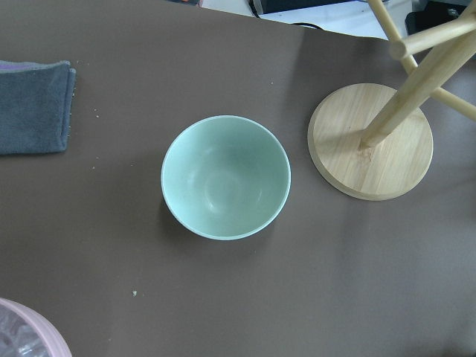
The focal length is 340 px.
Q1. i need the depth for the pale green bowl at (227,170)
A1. The distance between the lens and the pale green bowl at (227,170) is 40.6 cm.

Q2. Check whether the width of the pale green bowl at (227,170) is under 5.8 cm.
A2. no

